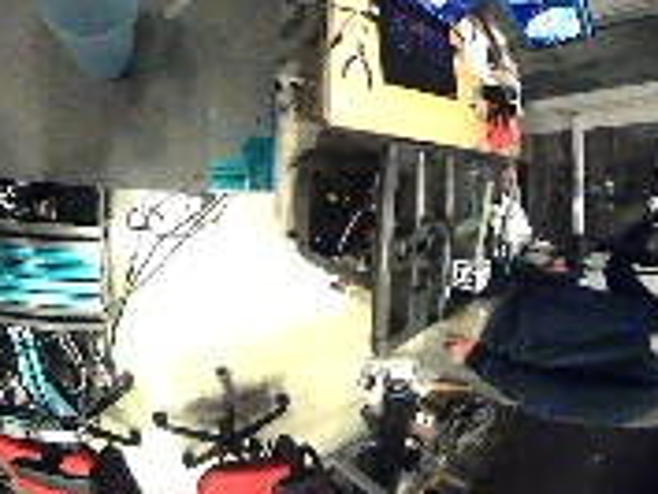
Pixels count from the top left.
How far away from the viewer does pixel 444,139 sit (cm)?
79.0 centimetres from the camera.
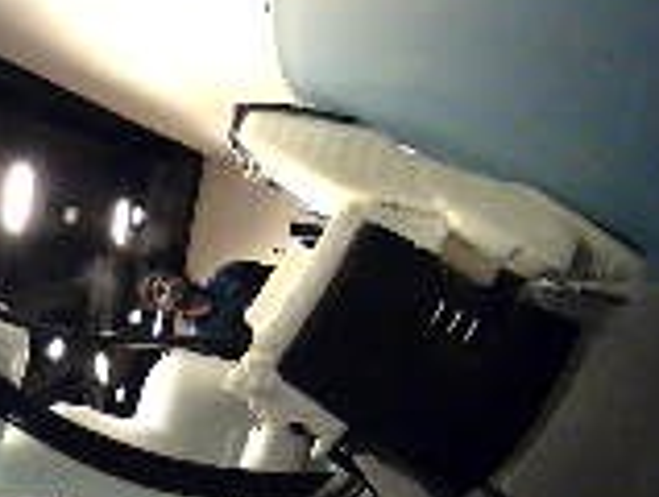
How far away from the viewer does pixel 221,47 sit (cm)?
142.1 centimetres from the camera.
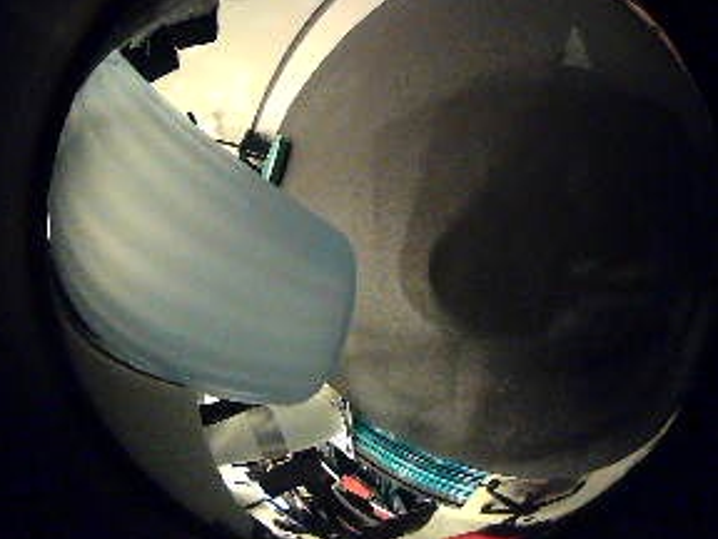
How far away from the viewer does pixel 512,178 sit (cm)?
7.3 centimetres from the camera.
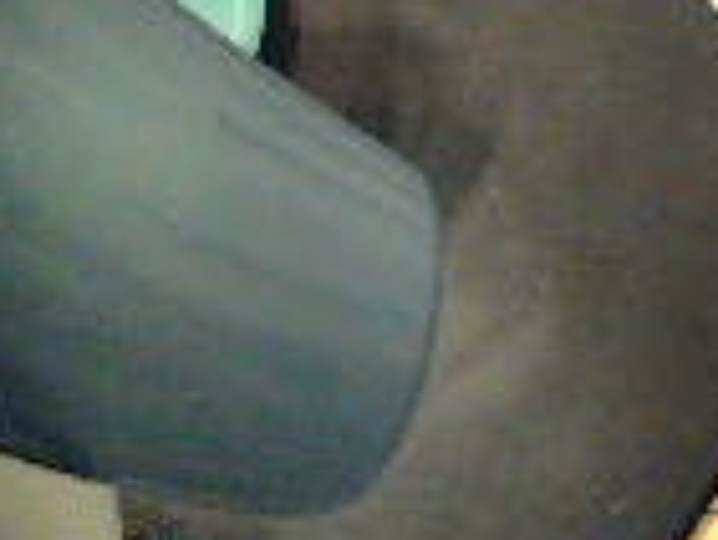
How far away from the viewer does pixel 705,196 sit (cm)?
28.1 centimetres from the camera.
